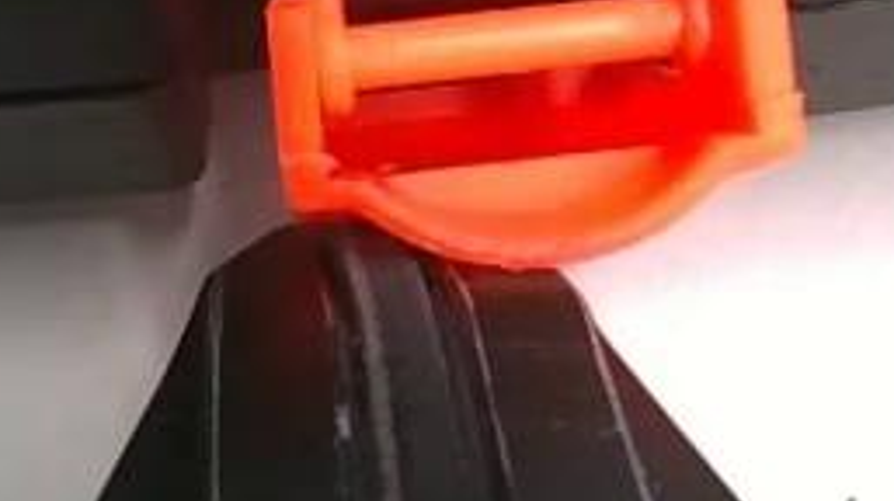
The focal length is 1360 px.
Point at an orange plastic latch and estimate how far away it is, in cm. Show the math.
Pixel: (533, 74)
Opposite edges: (272, 89), (790, 31)
Apparent size = sqrt((790 - 272)^2 + (89 - 31)^2) = 521 px
Real size: about 2.6 cm
Distance = focal length * real size / apparent size = 1360 * 2.6 / 521 = 6.8 cm
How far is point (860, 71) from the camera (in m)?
0.089
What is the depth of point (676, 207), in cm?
7.2
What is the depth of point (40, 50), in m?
0.075
